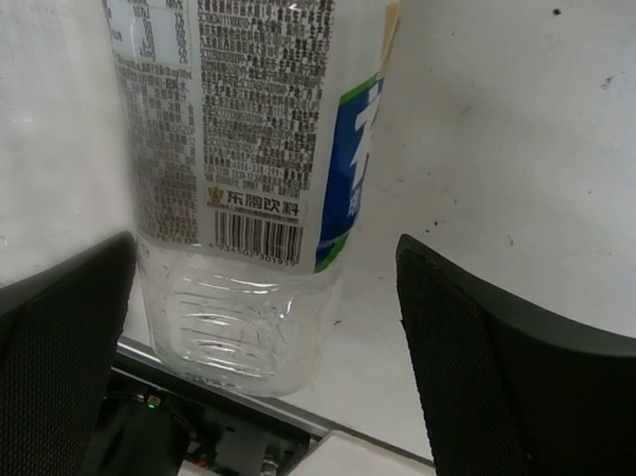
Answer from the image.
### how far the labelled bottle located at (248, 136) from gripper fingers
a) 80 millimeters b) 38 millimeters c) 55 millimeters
c)

